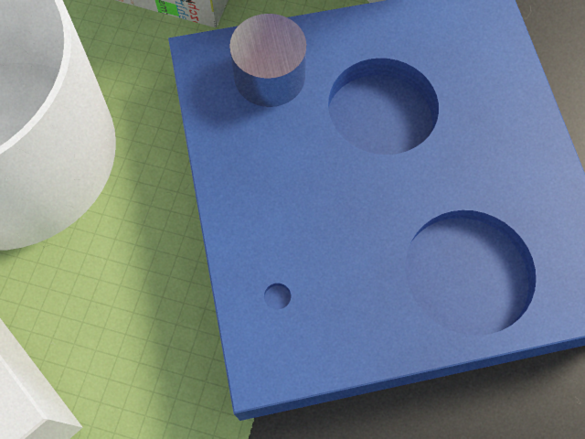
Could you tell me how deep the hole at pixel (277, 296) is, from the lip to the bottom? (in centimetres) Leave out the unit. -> 0.3
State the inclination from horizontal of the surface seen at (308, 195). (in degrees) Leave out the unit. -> 0
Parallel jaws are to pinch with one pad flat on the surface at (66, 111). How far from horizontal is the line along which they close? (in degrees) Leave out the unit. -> 1
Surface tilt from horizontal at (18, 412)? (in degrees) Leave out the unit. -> 0
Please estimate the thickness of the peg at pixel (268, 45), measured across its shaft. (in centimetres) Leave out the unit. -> 2.8
